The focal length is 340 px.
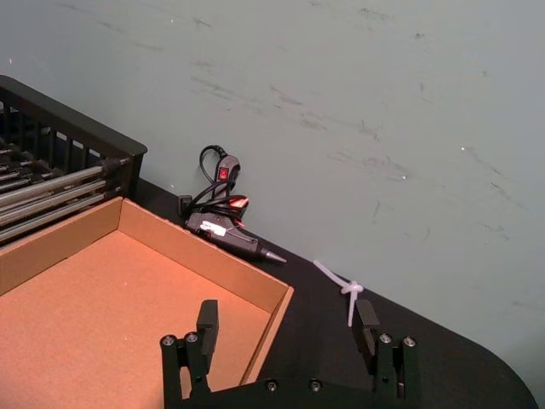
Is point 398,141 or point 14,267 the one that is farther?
point 398,141

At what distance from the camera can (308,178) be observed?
398 mm

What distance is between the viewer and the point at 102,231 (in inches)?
13.22

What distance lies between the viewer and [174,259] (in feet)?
1.150

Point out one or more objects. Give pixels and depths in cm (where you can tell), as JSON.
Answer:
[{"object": "brown box", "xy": [76, 315], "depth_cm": 25.7}, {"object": "glue gun", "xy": [226, 225], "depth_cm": 39.2}, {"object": "white cable tie", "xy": [345, 289]}]

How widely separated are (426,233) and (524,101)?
15.8 cm

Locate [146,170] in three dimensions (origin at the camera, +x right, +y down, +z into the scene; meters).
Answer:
(-0.181, -0.055, 0.472)

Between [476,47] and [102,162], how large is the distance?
358 mm

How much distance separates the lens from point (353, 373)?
0.307 metres

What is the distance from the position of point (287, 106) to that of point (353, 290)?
0.739ft

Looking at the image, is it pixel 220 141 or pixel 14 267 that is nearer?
pixel 14 267

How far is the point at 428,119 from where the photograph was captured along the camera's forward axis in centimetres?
33.5

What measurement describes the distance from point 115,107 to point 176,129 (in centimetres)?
9.7

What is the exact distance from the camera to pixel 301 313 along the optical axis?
35.4cm

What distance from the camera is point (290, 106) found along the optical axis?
0.374 metres

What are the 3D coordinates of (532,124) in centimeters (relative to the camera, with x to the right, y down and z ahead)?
(24.0, -7.9, 30.9)

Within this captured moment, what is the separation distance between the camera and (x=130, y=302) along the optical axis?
287 millimetres
